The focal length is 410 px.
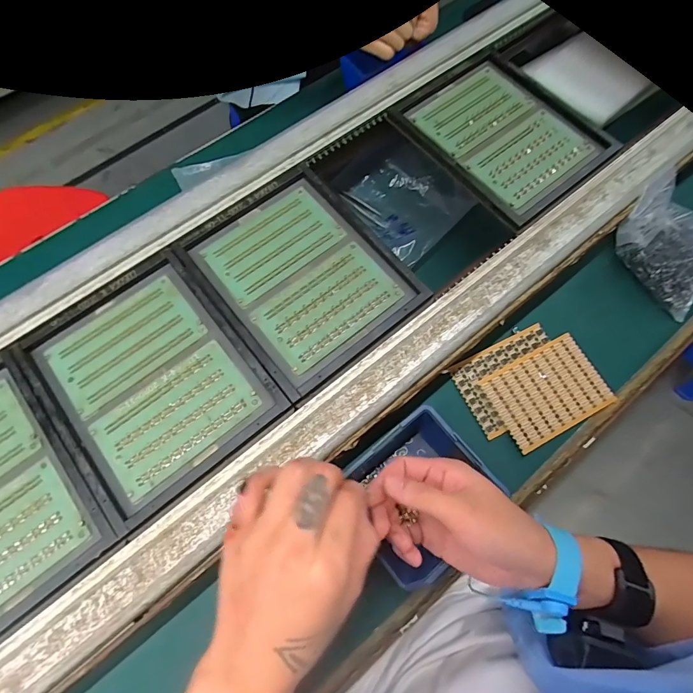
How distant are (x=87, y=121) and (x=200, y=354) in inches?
54.19

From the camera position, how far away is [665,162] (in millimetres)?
446

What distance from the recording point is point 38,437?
376 millimetres

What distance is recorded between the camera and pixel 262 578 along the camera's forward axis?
0.231m

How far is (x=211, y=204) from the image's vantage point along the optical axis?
45.1 centimetres

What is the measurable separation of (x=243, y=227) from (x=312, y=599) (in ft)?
1.208

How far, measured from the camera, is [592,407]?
0.434 meters

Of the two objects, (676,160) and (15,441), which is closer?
(15,441)

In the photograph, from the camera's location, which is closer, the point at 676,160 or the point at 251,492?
the point at 251,492

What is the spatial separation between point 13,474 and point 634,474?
136.5 cm

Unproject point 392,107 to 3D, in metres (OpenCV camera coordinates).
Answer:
(0.056, -0.291, 0.497)

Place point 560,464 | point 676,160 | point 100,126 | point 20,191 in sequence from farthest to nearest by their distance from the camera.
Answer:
point 100,126 → point 20,191 → point 676,160 → point 560,464

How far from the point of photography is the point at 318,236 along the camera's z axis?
0.448 m

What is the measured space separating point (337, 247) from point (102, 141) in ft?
4.381

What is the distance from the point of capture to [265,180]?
18.20 inches

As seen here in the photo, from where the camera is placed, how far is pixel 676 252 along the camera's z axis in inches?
17.20

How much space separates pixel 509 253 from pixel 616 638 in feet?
1.109

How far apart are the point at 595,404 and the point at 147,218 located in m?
0.519

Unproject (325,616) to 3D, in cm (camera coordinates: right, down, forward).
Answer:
(-1.1, 14.9, 22.5)

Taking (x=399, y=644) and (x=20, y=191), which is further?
(x=20, y=191)

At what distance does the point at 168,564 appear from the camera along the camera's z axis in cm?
33.4

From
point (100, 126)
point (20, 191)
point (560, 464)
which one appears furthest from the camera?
point (100, 126)

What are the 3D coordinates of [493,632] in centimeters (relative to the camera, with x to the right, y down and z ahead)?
(13.5, 26.3, 37.5)
